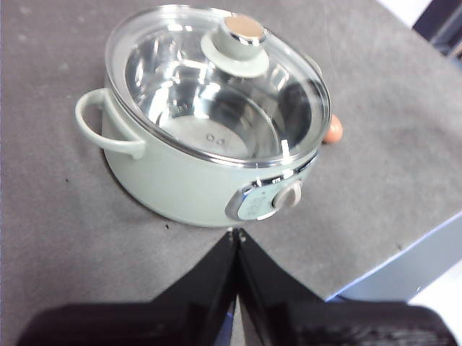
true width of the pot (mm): 215
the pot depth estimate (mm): 469
